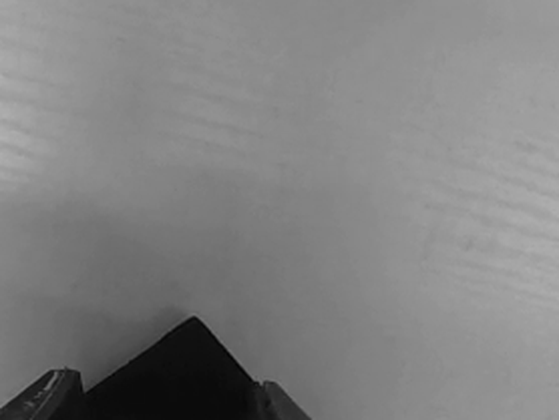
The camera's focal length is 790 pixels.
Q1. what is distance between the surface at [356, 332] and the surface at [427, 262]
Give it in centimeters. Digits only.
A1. 2.0

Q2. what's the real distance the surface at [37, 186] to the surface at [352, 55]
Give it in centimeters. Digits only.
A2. 6.5

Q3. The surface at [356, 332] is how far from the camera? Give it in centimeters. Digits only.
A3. 16.4

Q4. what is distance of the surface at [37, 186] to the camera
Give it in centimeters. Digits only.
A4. 14.6

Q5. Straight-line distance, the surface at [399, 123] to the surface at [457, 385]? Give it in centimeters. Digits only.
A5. 5.7

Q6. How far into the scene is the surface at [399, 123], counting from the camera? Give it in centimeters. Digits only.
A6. 16.1

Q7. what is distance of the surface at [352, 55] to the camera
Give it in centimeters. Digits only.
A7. 15.7

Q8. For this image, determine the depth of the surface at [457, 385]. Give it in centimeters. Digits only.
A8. 17.1

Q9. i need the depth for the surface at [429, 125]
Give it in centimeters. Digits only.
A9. 16.2

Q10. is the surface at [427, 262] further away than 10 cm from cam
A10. Yes.

